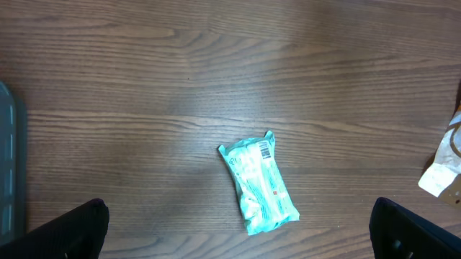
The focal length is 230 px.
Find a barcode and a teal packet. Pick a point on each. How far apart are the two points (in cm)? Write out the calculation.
Barcode: pixel (263, 144), depth ~ 32.0 cm
Teal packet: pixel (268, 208), depth ~ 30.9 cm
Offset across the image ~ 8.5 cm
Depth offset = 32.0 - 30.9 = 1.1 cm
Straight-line distance = sqrt(offset across the image**2 + depth offset**2) = sqrt(8.5**2 + 1.1**2) = 8.6 cm
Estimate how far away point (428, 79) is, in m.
0.408
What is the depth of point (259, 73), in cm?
34.9
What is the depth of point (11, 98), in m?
0.255
